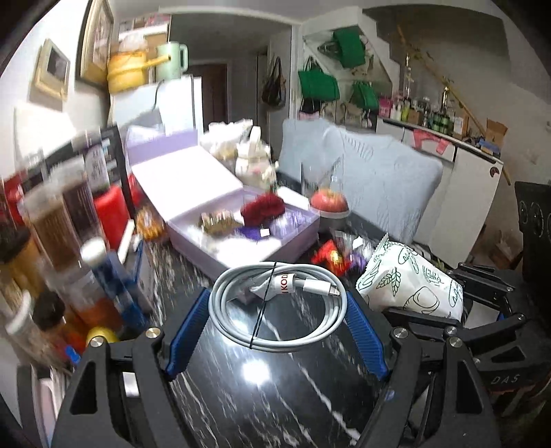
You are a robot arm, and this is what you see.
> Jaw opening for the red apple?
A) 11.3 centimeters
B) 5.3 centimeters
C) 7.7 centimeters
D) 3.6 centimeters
C
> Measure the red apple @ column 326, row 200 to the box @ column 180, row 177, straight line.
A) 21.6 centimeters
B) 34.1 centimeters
B
